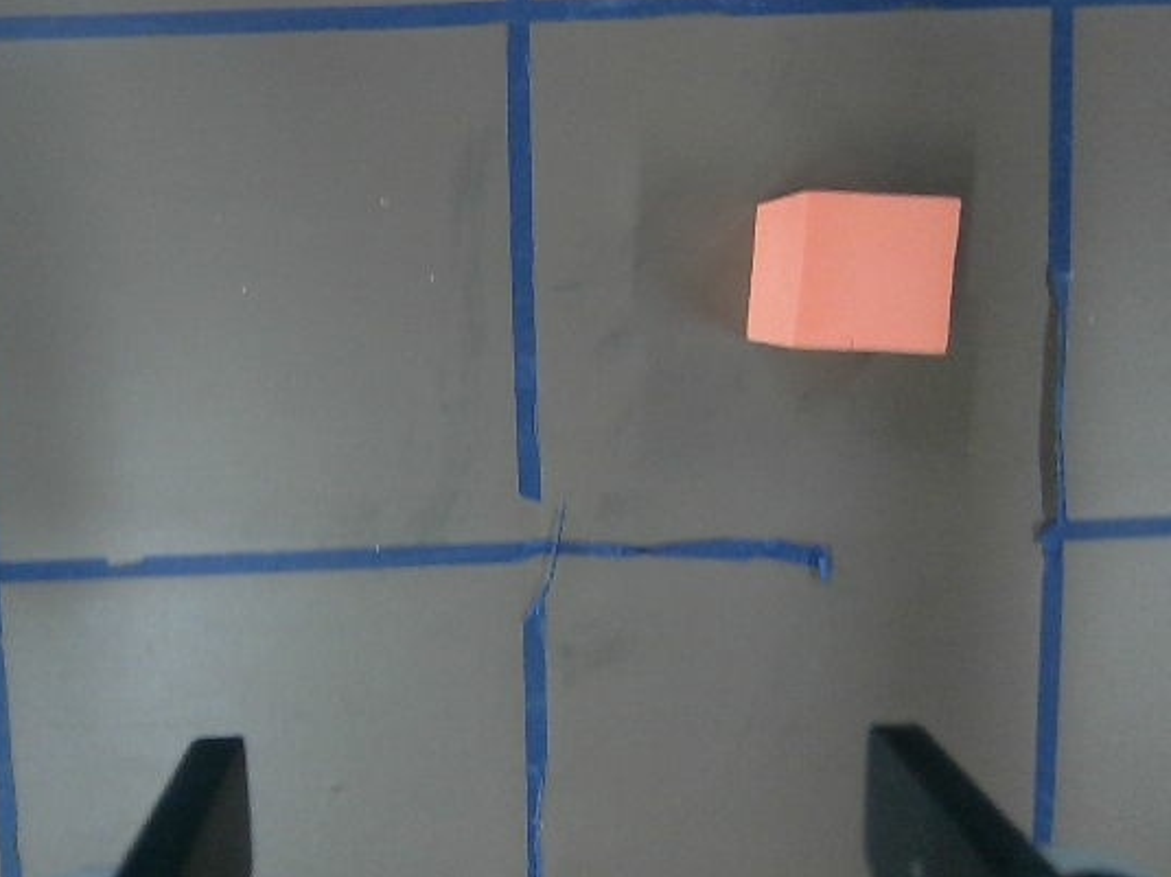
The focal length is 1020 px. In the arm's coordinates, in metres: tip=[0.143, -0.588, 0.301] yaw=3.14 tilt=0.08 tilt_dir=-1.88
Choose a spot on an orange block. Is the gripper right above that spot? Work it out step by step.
Orange block: at (852, 267)
Spot straight below the gripper: (491, 504)
Offset right in the picture ≈ 0.137 m
Offset up in the picture ≈ 0.095 m
Picture right, in the arm's axes = (cos(yaw), sin(yaw)) = (cos(3.14), sin(3.14)) = (-1.000, 0.002)
Picture up, in the arm's axes = (-sin(yaw), cos(yaw)) = (-0.002, -1.000)
Move = offset right × picture right + offset up × picture up = 0.137 × (-1.000, 0.002) + 0.095 × (-0.002, -1.000) = (-0.137, -0.095) m
Goal = tip + move = (0.143, -0.588) + (-0.137, -0.095) = (0.006, -0.683) m
Distance to move = √((-0.137)² + (-0.095)²) = 0.167 m
Lined up (within 0.02 m)? 0.167 ≥ 0.02, so no
